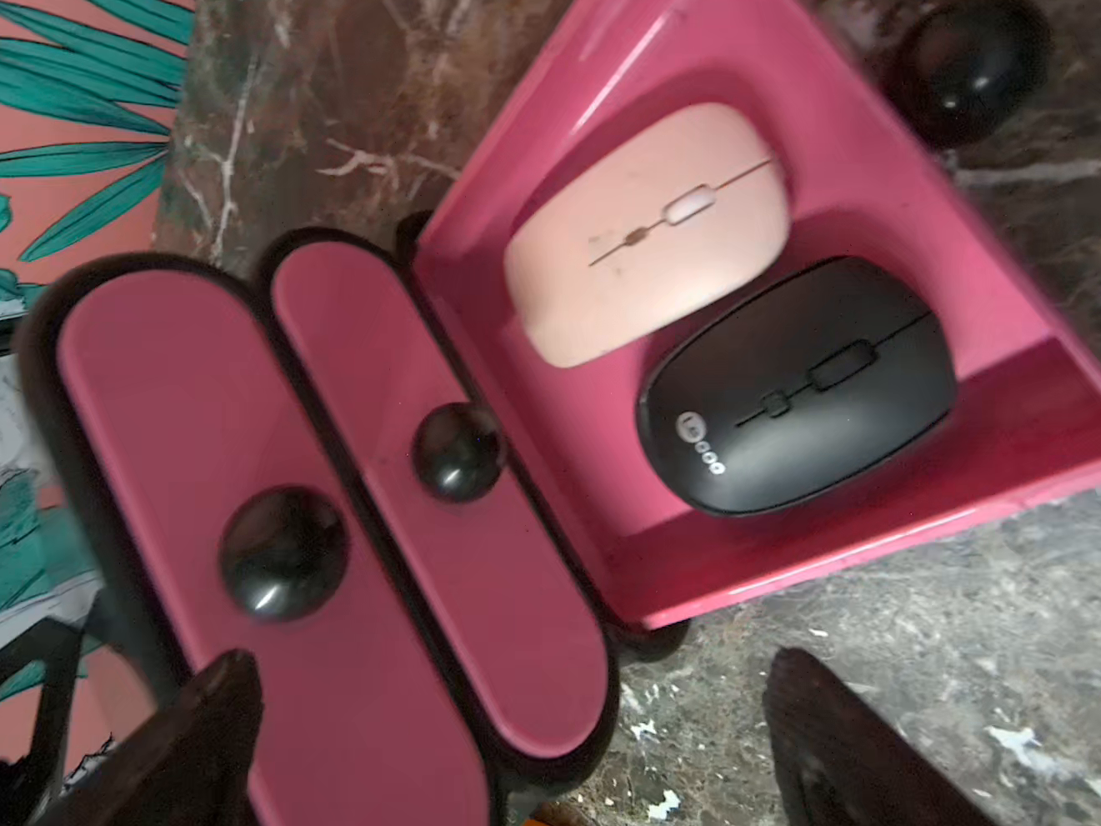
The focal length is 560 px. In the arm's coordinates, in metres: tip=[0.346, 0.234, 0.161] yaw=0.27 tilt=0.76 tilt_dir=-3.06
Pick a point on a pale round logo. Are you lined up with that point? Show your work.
Pale round logo: at (690, 423)
Where the gripper would land, going straight down: (758, 441)
Gap right in the image ≈ -0.021 m
Gap up in the image ≈ 0.000 m
Image right, in the arm's axes = (cos(yaw), sin(yaw)) = (cos(0.27), sin(0.27)) = (0.964, 0.267)
Image up, in the arm's axes = (-sin(yaw), cos(yaw)) = (-0.267, 0.964)
Move = gap right × image right + gap up × image up = -0.021 × (0.964, 0.267) + 0.000 × (-0.267, 0.964) = (-0.020, -0.006) m
Goal = tip + move = (0.346, 0.234) + (-0.020, -0.006) = (0.326, 0.228) m
Length of the move = √((-0.020)² + (-0.006)²) = 0.021 m
Lined up (within 0.02 m)? 0.021 ≥ 0.02, so no
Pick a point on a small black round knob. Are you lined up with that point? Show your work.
Small black round knob: at (284, 544)
Where the gripper would land, going straight down: (758, 441)
Gap right in the image ≈ -0.064 m
Gap up in the image ≈ -0.003 m
Image right, in the arm's axes = (cos(yaw), sin(yaw)) = (cos(0.27), sin(0.27)) = (0.964, 0.267)
Image up, in the arm's axes = (-sin(yaw), cos(yaw)) = (-0.267, 0.964)
Move = gap right × image right + gap up × image up = -0.064 × (0.964, 0.267) + (-0.003) × (-0.267, 0.964) = (-0.061, -0.020) m
Goal = tip + move = (0.346, 0.234) + (-0.061, -0.020) = (0.285, 0.214) m
Length of the move = √((-0.061)² + (-0.020)²) = 0.064 m
Lined up (within 0.02 m)? 0.064 ≥ 0.02, so no
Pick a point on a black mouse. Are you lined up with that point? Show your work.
Black mouse: at (812, 381)
Where the gripper would land, going straight down: (758, 441)
Gap right in the image ≈ 0.010 m
Gap up in the image ≈ 0.019 m
Image right, in the arm's axes = (cos(yaw), sin(yaw)) = (cos(0.27), sin(0.27)) = (0.964, 0.267)
Image up, in the arm's axes = (-sin(yaw), cos(yaw)) = (-0.267, 0.964)
Move = gap right × image right + gap up × image up = 0.010 × (0.964, 0.267) + 0.019 × (-0.267, 0.964) = (0.005, 0.021) m
Goal = tip + move = (0.346, 0.234) + (0.005, 0.021) = (0.351, 0.255) m
Length of the move = √(0.005² + 0.021²) = 0.022 m
Lined up (within 0.02 m)? 0.022 ≥ 0.02, so no
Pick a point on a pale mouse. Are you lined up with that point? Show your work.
Pale mouse: at (662, 228)
Where the gripper would land, going straight down: (758, 441)
Gap right in the image ≈ -0.040 m
Gap up in the image ≈ 0.056 m
Image right, in the arm's axes = (cos(yaw), sin(yaw)) = (cos(0.27), sin(0.27)) = (0.964, 0.267)
Image up, in the arm's axes = (-sin(yaw), cos(yaw)) = (-0.267, 0.964)
Move = gap right × image right + gap up × image up = -0.040 × (0.964, 0.267) + 0.056 × (-0.267, 0.964) = (-0.054, 0.043) m
Goal = tip + move = (0.346, 0.234) + (-0.054, 0.043) = (0.292, 0.277) m
Length of the move = √((-0.054)² + 0.043²) = 0.069 m
Lined up (within 0.02 m)? 0.069 ≥ 0.02, so no
